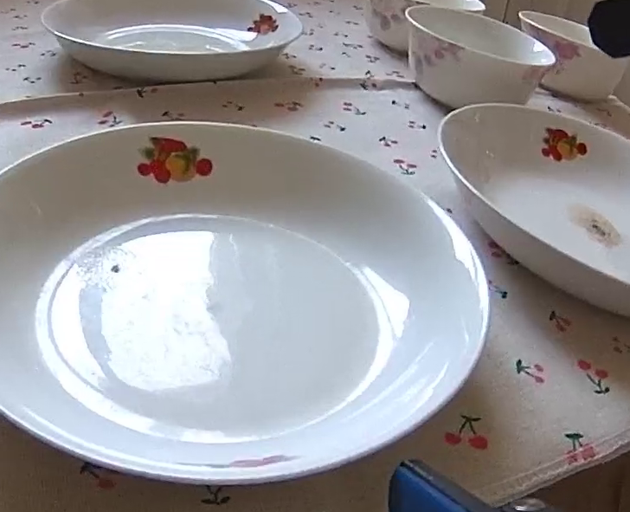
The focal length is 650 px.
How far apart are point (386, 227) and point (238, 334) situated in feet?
0.249

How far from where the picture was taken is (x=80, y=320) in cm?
20.5

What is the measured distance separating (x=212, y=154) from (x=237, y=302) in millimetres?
79

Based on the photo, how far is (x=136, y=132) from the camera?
0.865 ft

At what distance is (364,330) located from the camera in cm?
22.4

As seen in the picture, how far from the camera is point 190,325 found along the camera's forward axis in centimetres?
21.2

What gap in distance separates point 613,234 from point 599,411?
134 millimetres

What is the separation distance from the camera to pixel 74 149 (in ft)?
0.812

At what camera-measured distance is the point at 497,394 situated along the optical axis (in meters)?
0.213

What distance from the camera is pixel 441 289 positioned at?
0.726 feet

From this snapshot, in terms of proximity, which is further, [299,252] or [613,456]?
[299,252]

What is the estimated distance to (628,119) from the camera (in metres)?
0.518

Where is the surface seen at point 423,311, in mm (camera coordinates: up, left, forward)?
(-18, -38, 220)

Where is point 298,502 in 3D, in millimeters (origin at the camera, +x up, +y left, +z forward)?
(-66, 3, 166)

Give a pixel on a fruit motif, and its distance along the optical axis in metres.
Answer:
(174,161), 0.269 metres

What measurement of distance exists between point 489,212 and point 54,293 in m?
0.172

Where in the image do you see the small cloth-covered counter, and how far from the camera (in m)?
[621,390], 0.227 m

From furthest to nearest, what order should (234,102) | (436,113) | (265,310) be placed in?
(436,113) → (234,102) → (265,310)
